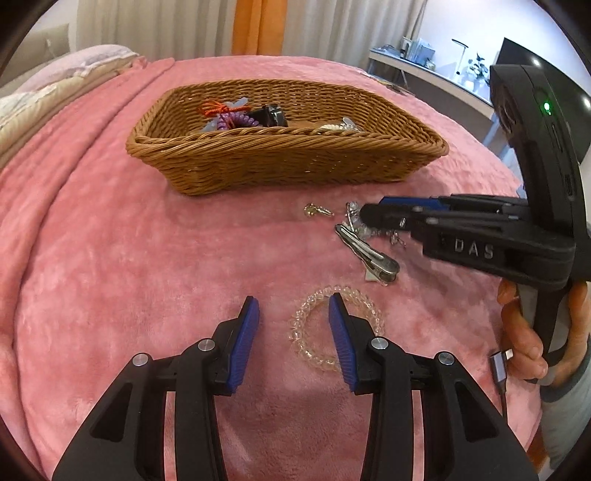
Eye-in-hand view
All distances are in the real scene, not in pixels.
d(pixel [151, 312], pixel [258, 306]) ... 6.4 centimeters
d(pixel [472, 177], pixel [461, 337]) ... 31.8 centimeters
d(pixel [395, 271], pixel [207, 293]) ... 11.6 centimeters
farther from viewpoint pixel [151, 312] vs pixel [202, 251] ... pixel [202, 251]
closer to viewer pixel [472, 177] vs pixel [395, 271] ... pixel [395, 271]
depth reading for pixel [258, 306] ... 11.9 centimeters
camera range to pixel [207, 293] ... 12.2 centimeters
viewer distance to pixel [461, 337] ... 11.8 centimeters
